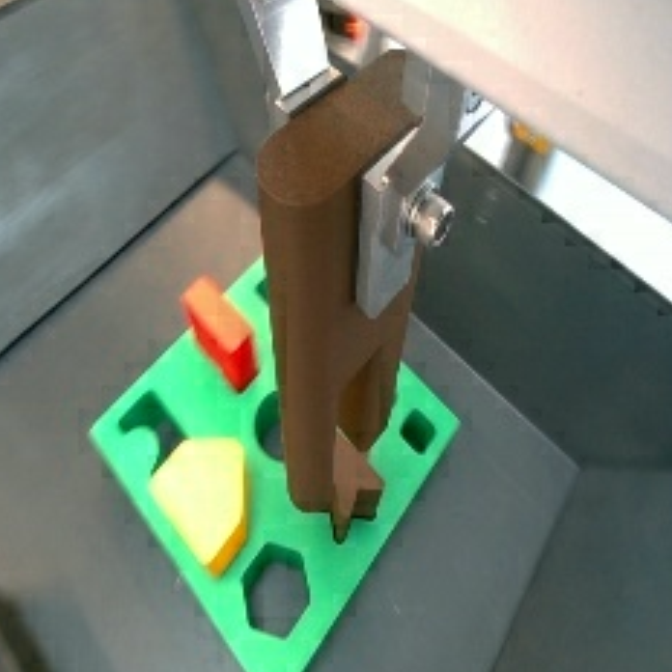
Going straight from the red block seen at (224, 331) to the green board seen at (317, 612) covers 178 mm.
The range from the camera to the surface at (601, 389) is 405 mm.
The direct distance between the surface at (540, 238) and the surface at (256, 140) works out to 346 mm.
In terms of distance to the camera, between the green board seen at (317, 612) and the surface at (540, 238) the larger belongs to the surface at (540, 238).
